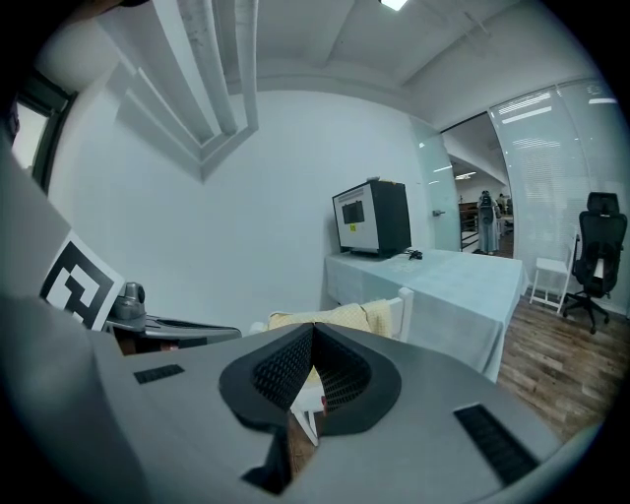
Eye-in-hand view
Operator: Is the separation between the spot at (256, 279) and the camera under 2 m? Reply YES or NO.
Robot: YES
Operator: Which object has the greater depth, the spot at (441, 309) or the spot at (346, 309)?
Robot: spot at (441, 309)
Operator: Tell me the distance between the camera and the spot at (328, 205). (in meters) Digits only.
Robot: 1.285
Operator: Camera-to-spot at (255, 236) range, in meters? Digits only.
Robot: 1.173
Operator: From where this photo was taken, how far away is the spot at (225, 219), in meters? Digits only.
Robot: 1.099
